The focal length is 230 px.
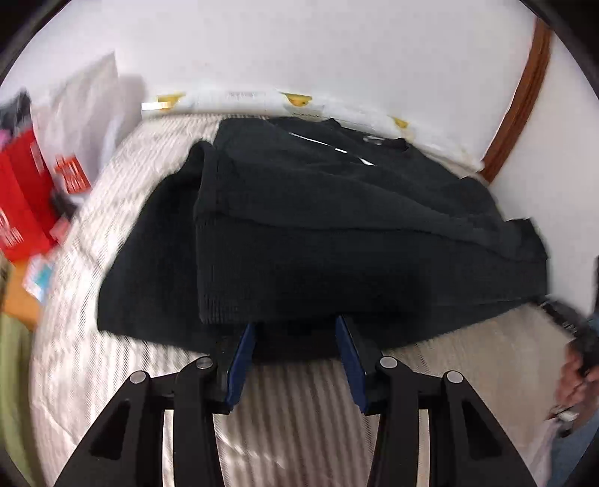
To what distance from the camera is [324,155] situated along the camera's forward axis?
0.27 metres

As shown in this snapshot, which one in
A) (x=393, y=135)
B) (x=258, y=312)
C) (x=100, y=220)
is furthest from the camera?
(x=393, y=135)

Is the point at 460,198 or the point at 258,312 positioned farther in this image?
the point at 460,198

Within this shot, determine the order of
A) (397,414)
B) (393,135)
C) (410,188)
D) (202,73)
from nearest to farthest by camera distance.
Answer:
(397,414), (410,188), (202,73), (393,135)

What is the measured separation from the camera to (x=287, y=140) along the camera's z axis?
0.27 metres

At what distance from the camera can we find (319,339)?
143mm

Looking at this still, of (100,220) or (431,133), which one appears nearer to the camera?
(100,220)

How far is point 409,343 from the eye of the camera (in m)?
0.15

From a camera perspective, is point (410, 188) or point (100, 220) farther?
point (410, 188)

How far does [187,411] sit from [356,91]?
527mm

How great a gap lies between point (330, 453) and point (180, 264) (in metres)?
0.16

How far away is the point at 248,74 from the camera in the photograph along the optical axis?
0.33 meters

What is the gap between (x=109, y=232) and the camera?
17.3cm

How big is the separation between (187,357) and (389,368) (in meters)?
0.12

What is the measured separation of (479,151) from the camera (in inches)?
18.82

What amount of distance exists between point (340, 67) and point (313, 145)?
0.754 ft

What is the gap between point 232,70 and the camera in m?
0.32

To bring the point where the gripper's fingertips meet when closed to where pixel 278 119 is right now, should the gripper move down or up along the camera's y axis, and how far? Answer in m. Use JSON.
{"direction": "up", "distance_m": 0.251}

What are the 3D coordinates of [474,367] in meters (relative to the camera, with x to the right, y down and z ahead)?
(0.170, 0.105, 0.155)

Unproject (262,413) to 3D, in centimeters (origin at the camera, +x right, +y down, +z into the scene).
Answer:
(-2.2, 9.7, 12.1)

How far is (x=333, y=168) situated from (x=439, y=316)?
0.611 ft

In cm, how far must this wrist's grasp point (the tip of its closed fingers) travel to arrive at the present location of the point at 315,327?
1.9

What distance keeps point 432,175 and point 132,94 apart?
580 mm

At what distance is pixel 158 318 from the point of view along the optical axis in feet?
0.41

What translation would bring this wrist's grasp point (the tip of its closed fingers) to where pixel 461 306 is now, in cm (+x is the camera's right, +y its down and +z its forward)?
(15.1, 0.9, 3.9)

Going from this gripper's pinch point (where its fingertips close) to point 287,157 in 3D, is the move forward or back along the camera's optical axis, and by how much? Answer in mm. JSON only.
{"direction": "forward", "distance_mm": 112}

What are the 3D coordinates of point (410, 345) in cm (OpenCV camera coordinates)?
(8.9, 6.9, 15.8)
